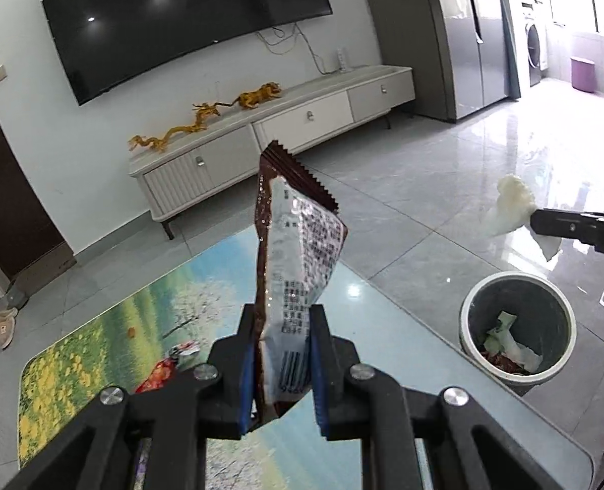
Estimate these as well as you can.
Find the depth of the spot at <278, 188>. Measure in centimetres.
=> About 13.1 cm
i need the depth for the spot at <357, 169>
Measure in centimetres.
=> About 159.2 cm
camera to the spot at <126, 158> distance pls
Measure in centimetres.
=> About 144.6 cm
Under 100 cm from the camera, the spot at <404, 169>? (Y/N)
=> N
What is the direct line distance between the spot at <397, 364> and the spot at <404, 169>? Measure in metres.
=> About 1.382 m
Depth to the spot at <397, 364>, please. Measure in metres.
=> About 0.283 m
